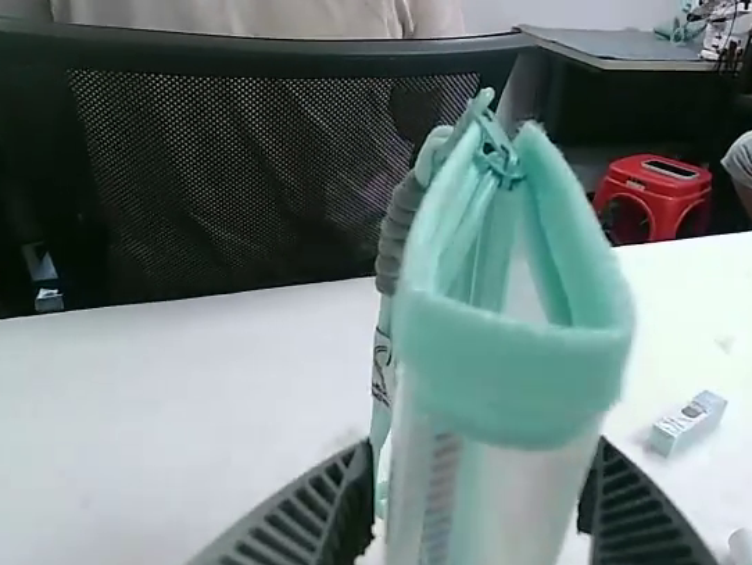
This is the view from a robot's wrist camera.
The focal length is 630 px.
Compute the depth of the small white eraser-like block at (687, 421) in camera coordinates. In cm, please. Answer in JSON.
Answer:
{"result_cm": 30.9}
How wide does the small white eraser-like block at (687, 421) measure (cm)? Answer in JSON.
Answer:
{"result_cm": 1.7}
